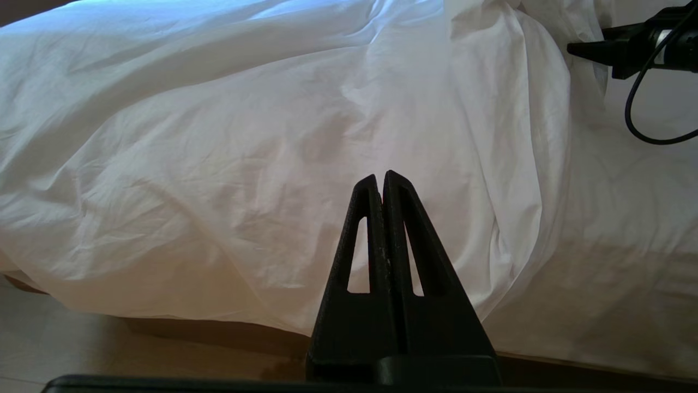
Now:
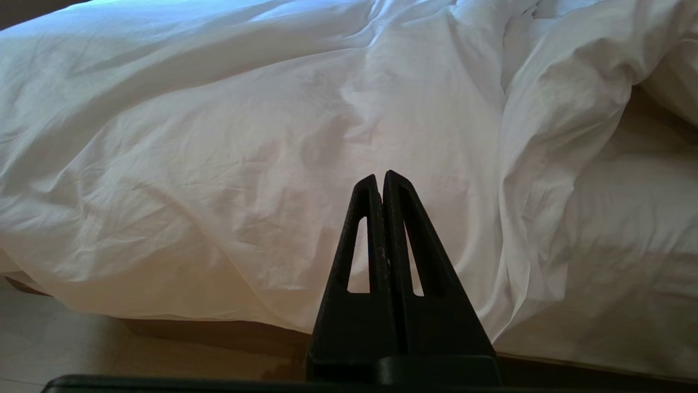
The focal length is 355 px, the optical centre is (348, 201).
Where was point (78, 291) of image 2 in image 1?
[76, 289]
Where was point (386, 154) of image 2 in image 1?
[387, 150]
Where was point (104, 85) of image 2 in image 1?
[103, 82]
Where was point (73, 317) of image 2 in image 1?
[73, 317]
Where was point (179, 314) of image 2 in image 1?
[178, 312]
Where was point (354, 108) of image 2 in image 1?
[354, 105]
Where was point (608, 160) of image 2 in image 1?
[611, 157]
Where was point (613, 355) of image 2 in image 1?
[616, 354]
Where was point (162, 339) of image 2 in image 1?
[162, 339]
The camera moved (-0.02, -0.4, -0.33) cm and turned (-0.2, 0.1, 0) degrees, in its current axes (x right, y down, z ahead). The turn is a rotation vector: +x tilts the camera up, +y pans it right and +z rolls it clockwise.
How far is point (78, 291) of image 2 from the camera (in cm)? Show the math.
In image 1: (76, 289)
Lens distortion: small
Without the rotation = (76, 289) rotated by (0.2, -0.1, 0) degrees = (75, 288)
Disparity in x = 75 − 78 = -3 px, too small to triangulate
Depth by eye ≈ 37.7 cm
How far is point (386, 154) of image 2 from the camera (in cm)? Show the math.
In image 1: (387, 150)
Lens distortion: small
Without the rotation = (387, 150) rotated by (0.2, -0.1, 0) degrees = (386, 149)
Disparity in y = 149 − 154 = -5 px, too small to triangulate
Depth by eye ≈ 37.3 cm
